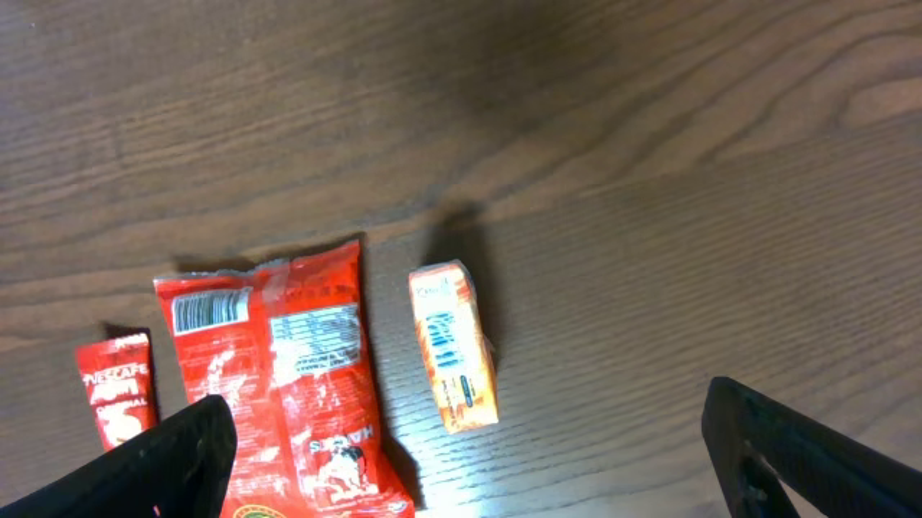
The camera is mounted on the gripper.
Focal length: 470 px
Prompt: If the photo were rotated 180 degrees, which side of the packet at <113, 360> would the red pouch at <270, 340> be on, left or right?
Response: Left.

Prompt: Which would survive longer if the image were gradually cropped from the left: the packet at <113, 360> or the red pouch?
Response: The red pouch.

